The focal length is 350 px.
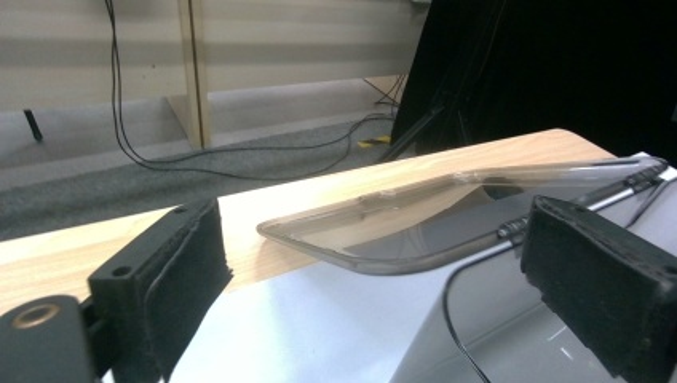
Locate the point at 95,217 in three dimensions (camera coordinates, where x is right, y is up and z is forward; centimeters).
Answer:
(-76.3, -8.1, 107.5)

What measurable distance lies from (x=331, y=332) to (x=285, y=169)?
4.128ft

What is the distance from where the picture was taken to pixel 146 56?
106.1 centimetres

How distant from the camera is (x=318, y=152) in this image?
1.545m

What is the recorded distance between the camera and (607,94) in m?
1.010

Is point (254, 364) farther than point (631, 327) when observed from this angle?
Yes

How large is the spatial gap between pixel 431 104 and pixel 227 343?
1.343m

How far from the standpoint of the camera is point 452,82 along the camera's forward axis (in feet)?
4.285

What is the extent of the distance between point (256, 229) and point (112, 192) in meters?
1.143

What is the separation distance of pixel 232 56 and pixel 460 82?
834mm

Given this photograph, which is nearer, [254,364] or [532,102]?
[254,364]

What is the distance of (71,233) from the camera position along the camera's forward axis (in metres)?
0.233

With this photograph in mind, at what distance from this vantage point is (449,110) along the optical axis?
1365 mm

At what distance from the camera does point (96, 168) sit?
48.34 inches

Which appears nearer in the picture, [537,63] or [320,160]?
[537,63]

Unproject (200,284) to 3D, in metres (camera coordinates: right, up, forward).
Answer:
(-0.033, -0.022, 0.082)

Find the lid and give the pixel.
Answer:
(447, 216)

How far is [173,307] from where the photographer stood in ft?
0.232
